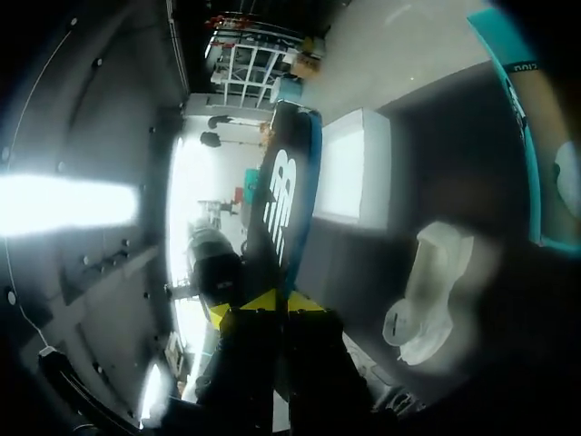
distance camera the point at (421, 229)
(Unit: feet) Use a full sentence.
From where the picture was taken, the point at (421, 229) is about 1.1 feet away.
distance camera the point at (359, 334)
(Unit: feet) Use a full sentence.
From where the picture was taken, the point at (359, 334) is about 1.5 feet away.
distance camera the point at (244, 112)
(Unit: feet) Use a full sentence.
From where the picture was taken, the point at (244, 112) is about 13.8 feet away.
distance camera the point at (284, 197)
(Unit: feet) Use a full sentence.
From where the picture was taken, the point at (284, 197) is about 0.4 feet away.
distance camera the point at (183, 104)
(Unit: feet) Use a full sentence.
From where the picture was taken, the point at (183, 104) is about 12.5 feet away.
distance camera the point at (166, 356)
(Unit: feet) Use a full sentence.
From where the picture was taken, the point at (166, 356) is about 10.2 feet away.
What distance is the point at (214, 106) from the camera at in feet? Use a full sentence.
In camera coordinates, the point at (214, 106) has a depth of 13.2 feet.
what's the real distance the point at (284, 197) to the point at (214, 106)
(Unit: feet) Use a full sentence.
The point at (214, 106) lies at a distance from the point at (284, 197) of about 16.9 feet.
